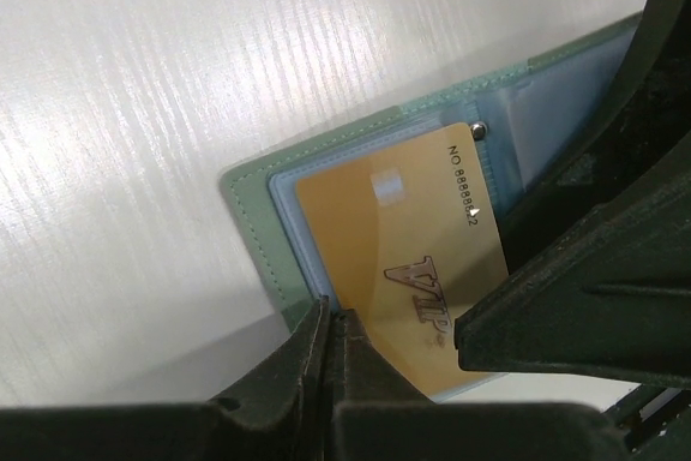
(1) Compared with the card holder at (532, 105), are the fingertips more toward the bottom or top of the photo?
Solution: Bottom
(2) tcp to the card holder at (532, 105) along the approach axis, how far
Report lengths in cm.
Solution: 5.4 cm
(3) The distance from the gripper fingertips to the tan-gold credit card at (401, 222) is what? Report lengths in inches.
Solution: 1.4 in
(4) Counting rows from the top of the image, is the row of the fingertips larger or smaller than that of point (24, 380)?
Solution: Smaller
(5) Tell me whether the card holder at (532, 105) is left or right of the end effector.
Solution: Right
